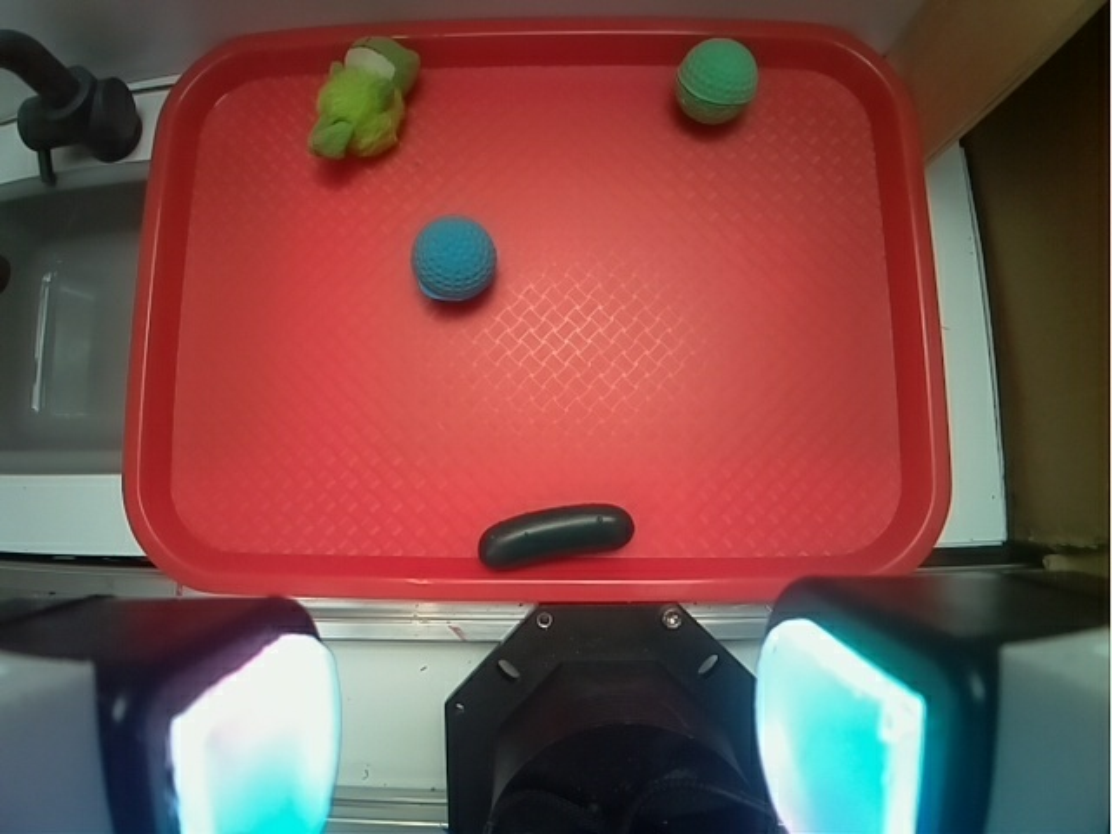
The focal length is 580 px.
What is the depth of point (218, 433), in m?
0.30
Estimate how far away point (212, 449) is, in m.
0.30
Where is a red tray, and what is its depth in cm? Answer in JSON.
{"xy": [539, 443], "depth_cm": 30.2}
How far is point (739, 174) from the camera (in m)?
0.32
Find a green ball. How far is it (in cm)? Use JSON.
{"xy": [716, 82], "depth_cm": 29.0}
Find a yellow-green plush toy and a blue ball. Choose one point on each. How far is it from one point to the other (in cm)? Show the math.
Yellow-green plush toy: pixel (362, 99), depth ≈ 30.0 cm
Blue ball: pixel (454, 258), depth ≈ 28.6 cm
Gap across the image ≈ 10.6 cm
Depth gap = 30.0 - 28.6 = 1.4 cm
Straight-line distance = sqrt(gap across the image^2 + depth gap^2) = sqrt(10.6^2 + 1.4^2) = 10.7 cm
